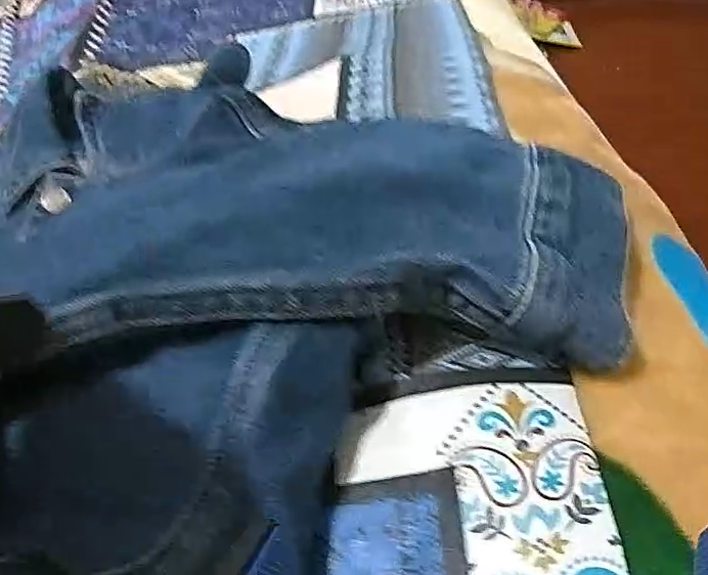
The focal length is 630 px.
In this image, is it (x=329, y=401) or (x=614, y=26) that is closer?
(x=329, y=401)

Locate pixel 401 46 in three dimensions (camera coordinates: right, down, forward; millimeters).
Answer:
(25, -158, 394)

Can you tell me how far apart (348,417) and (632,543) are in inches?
3.87

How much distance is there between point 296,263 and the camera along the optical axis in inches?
8.20

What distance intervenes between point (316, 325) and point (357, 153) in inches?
2.90

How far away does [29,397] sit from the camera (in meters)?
0.211

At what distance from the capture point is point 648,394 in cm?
19.4

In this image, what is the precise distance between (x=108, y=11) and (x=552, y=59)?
1036 millimetres

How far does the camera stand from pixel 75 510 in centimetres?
19.4

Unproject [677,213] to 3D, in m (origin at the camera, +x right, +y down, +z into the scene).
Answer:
(0.524, -0.136, 0.939)

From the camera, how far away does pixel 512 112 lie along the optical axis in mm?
318

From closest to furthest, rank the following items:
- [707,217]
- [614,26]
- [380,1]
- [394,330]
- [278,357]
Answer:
[278,357] < [394,330] < [380,1] < [707,217] < [614,26]

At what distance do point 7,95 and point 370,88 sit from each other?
431 millimetres

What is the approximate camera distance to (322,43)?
468mm

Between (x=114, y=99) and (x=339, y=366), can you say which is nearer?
(x=339, y=366)

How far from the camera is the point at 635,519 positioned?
160mm

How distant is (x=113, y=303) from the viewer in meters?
0.206

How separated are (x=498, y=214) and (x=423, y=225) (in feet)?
0.094

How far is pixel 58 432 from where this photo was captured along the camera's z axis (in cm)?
20.5

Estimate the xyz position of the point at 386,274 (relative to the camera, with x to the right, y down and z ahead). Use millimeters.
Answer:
(10, -4, 203)

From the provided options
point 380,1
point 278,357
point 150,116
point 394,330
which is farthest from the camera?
point 380,1

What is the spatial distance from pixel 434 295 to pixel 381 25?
334 millimetres

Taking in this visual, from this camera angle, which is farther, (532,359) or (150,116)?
(150,116)
